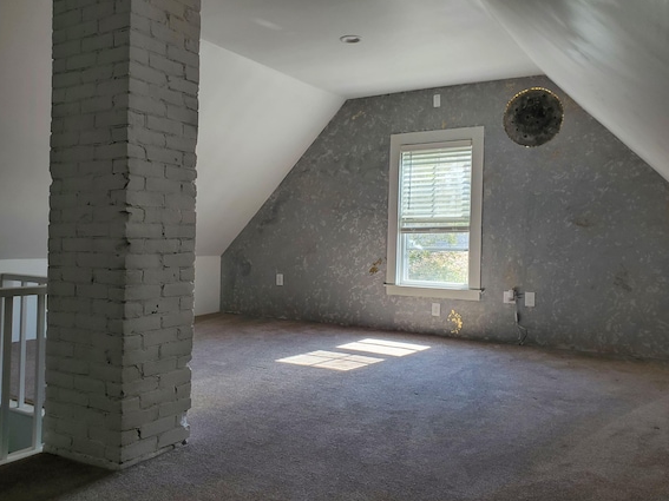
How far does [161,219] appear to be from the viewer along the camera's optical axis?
96.2 inches

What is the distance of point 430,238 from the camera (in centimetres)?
555

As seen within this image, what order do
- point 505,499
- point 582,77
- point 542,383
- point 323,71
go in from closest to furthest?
point 505,499, point 582,77, point 542,383, point 323,71

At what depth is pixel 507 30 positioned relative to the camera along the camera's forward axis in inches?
147

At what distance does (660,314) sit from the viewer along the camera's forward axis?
4.59 m

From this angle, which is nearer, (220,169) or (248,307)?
(220,169)

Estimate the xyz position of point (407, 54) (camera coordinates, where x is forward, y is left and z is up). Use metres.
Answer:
(4.47, -0.53, 1.43)

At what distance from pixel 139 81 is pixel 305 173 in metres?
3.89

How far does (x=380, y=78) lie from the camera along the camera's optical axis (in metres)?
5.13

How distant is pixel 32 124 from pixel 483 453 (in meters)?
3.23

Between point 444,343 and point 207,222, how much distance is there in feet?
8.34

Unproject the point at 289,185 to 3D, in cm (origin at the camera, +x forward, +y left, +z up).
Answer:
(629, 46, 67)

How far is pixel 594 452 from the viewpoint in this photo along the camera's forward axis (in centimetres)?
260

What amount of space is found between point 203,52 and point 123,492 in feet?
10.0

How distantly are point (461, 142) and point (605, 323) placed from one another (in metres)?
1.90

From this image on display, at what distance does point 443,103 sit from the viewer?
5433 millimetres

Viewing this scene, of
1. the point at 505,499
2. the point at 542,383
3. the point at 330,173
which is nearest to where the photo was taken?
the point at 505,499

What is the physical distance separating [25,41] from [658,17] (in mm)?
3178

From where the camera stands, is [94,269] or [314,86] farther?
[314,86]

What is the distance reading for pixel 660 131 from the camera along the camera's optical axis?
255 cm

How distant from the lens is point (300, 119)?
5698 mm

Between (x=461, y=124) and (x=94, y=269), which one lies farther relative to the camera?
(x=461, y=124)

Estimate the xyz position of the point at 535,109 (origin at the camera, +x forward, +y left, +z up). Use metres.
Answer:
(5.00, -1.63, 1.15)
